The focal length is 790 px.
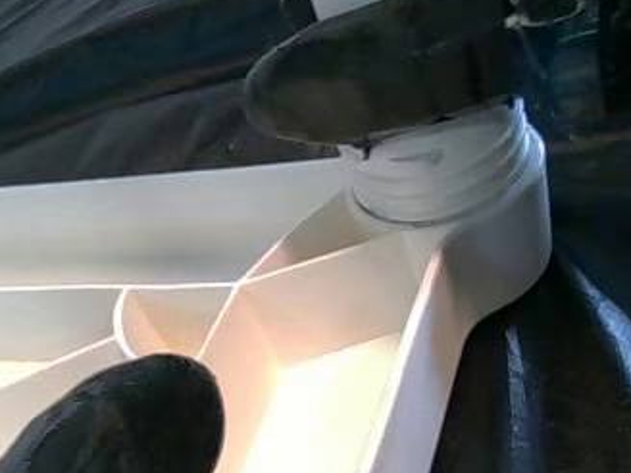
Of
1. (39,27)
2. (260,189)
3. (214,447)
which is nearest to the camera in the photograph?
(214,447)

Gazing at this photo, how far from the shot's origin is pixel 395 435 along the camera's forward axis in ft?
0.473

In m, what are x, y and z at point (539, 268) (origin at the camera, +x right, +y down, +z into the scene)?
(0.059, 0.009, 0.204)

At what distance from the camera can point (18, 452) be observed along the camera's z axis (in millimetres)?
71

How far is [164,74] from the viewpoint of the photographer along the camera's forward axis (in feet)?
1.308

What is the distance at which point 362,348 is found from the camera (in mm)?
204

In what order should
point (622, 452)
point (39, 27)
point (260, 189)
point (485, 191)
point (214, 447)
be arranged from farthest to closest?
1. point (39, 27)
2. point (260, 189)
3. point (485, 191)
4. point (622, 452)
5. point (214, 447)

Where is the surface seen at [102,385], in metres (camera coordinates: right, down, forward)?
(-0.022, 0.016, 0.083)

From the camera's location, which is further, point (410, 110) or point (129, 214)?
point (129, 214)

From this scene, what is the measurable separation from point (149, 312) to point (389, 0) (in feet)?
0.338

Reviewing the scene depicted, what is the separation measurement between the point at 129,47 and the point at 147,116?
66mm

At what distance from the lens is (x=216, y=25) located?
0.407m

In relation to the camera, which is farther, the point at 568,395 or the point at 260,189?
the point at 260,189

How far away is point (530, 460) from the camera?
6.30 inches

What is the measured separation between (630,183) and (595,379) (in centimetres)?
7.8

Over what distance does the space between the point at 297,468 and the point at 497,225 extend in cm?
7.6

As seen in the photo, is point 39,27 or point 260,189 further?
point 39,27

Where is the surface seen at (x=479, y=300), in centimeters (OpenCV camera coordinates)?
(4.2, 1.7, 19.9)

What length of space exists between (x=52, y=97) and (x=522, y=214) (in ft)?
0.974

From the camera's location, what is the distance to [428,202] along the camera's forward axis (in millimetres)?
190

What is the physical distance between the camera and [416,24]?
159 millimetres

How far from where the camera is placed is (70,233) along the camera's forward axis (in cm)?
28.4

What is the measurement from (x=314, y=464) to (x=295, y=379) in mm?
32
